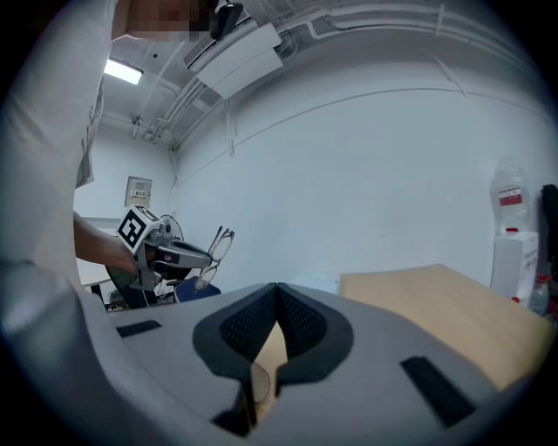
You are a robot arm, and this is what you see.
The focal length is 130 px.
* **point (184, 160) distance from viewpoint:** 2082 mm
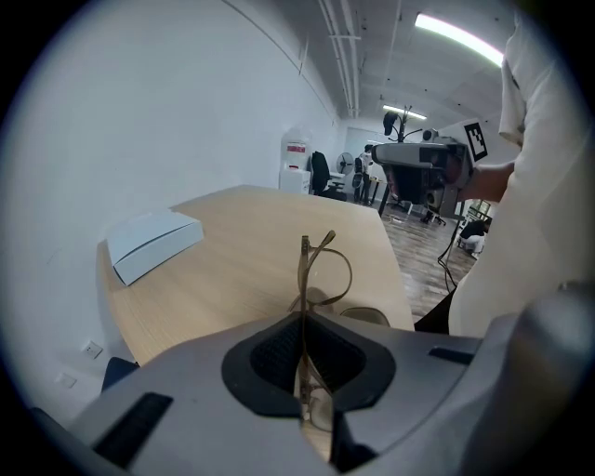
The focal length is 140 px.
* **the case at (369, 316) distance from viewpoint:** 169 mm
